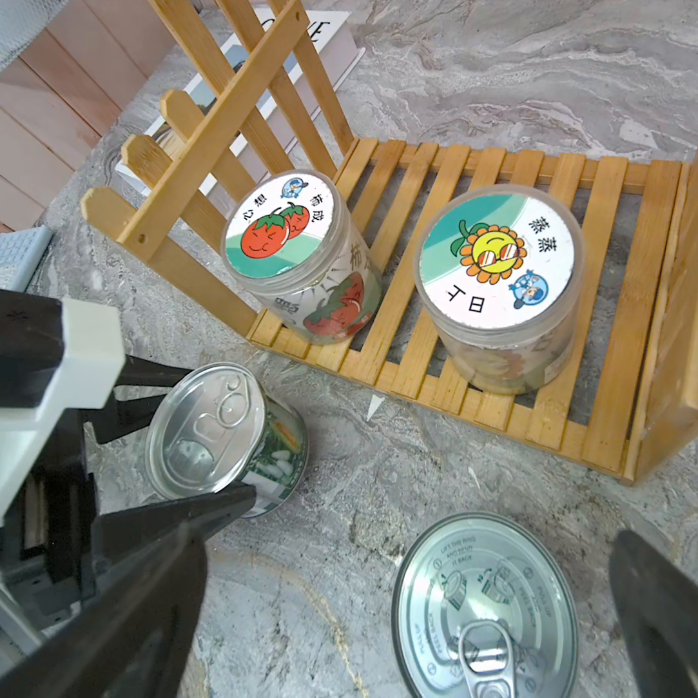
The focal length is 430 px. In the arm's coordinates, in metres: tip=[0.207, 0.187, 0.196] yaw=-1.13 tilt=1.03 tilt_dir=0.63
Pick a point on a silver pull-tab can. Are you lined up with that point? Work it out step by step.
Silver pull-tab can: at (227, 426)
Spot straight below the gripper: (483, 568)
Offset right in the picture ~ -0.138 m
Offset up in the picture ~ 0.065 m
Picture right, in the arm's axes = (cos(yaw), sin(yaw)) = (cos(-1.13), sin(-1.13)) = (0.427, -0.904)
Picture up, in the arm's axes = (-sin(yaw), cos(yaw)) = (0.904, 0.427)
Move = offset right * picture right + offset up * picture up = -0.138 * (0.427, -0.904) + 0.065 * (0.904, 0.427) = (0.000, 0.153) m
New position = tip + move = (0.207, 0.187) + (0.000, 0.153) = (0.207, 0.340) m
Length of the move = sqrt(0.000**2 + 0.153**2) = 0.153 m
Lined up (within 0.02 m)? 0.153 >= 0.02, so no
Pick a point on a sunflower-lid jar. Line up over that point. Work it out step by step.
Sunflower-lid jar: at (497, 267)
Spot straight below the gripper: (483, 568)
Offset right in the picture ~ 0.022 m
Offset up in the picture ~ 0.119 m
Picture right, in the arm's axes = (cos(yaw), sin(yaw)) = (cos(-1.13), sin(-1.13)) = (0.427, -0.904)
Picture up, in the arm's axes = (-sin(yaw), cos(yaw)) = (0.904, 0.427)
Move = offset right * picture right + offset up * picture up = 0.022 * (0.427, -0.904) + 0.119 * (0.904, 0.427) = (0.117, 0.031) m
New position = tip + move = (0.207, 0.187) + (0.117, 0.031) = (0.324, 0.218) m
Length of the move = sqrt(0.117**2 + 0.031**2) = 0.121 m
Already lined up (within 0.02 m)? 0.121 >= 0.02, so no
